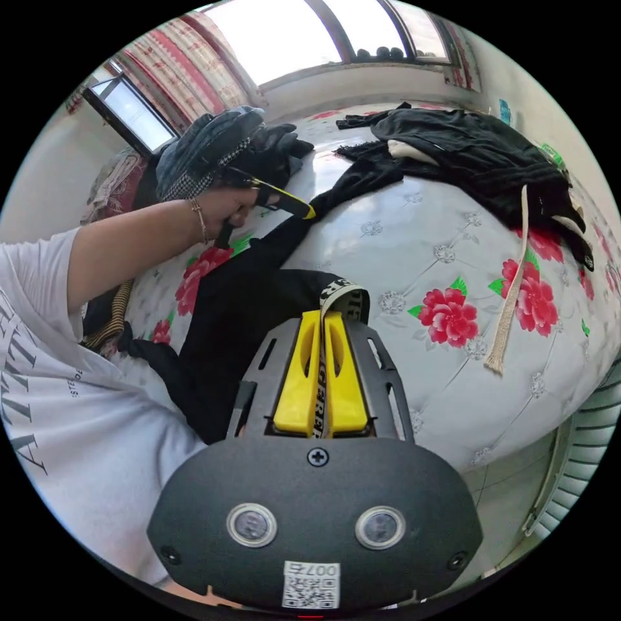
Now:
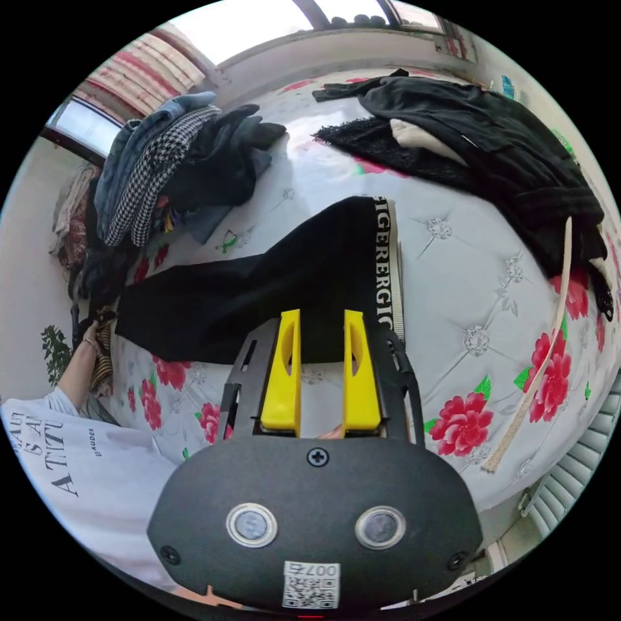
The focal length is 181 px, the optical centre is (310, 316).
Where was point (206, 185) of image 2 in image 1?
[256, 171]
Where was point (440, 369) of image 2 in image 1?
[417, 269]
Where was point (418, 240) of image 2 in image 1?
[396, 204]
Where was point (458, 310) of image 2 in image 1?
[427, 237]
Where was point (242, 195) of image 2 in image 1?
[281, 182]
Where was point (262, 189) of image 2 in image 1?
[294, 182]
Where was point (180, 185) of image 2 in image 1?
[237, 167]
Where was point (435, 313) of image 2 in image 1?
[408, 238]
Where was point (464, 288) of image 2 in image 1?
[430, 226]
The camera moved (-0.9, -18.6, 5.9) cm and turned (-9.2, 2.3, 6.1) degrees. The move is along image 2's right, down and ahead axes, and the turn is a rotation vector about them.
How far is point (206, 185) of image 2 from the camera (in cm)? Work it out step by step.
In image 1: (256, 171)
Lens distortion: too large to triangulate
Depth: about 25.6 cm
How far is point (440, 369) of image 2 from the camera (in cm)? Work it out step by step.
In image 1: (417, 269)
Lens distortion: too large to triangulate
Depth: about 17.2 cm
